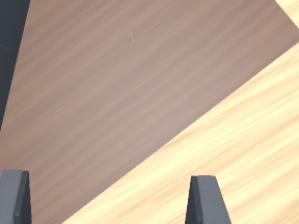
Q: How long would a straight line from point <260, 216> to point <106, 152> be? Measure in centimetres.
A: Looks like 7.5 centimetres.
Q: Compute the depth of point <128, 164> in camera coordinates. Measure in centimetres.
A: It's roughly 27.4 centimetres from the lens.
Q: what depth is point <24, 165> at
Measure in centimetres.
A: 27.4 centimetres from the camera.
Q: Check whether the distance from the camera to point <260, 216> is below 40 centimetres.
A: yes
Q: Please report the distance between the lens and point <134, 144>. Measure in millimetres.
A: It's 275 millimetres away.
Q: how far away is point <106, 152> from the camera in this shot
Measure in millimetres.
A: It's 275 millimetres away.
